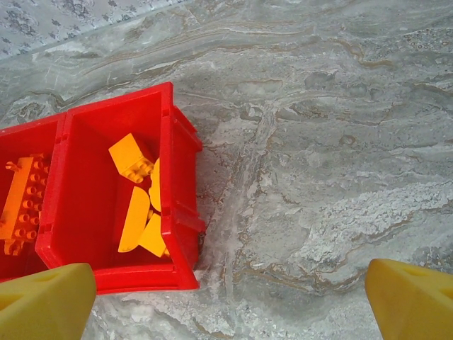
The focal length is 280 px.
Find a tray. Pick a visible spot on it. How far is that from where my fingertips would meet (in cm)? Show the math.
Where the fingertips would meet: at (230, 275), depth ≈ 9.3 cm
Tray: at (170, 177), depth ≈ 21.9 cm
Ahead = object depth − fingertip depth = 21.9 − 9.3 = 12.6 cm
Right of the fingertips ≈ -4.6 cm
Down from the fingertips ≈ -3.0 cm
Distance = √(ahead² + right² + down²) = √(12.6² + (-4.6)² + (-3.0)²) = 13.7 cm
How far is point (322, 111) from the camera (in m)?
0.283
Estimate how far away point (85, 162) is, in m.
0.280
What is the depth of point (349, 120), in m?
0.272
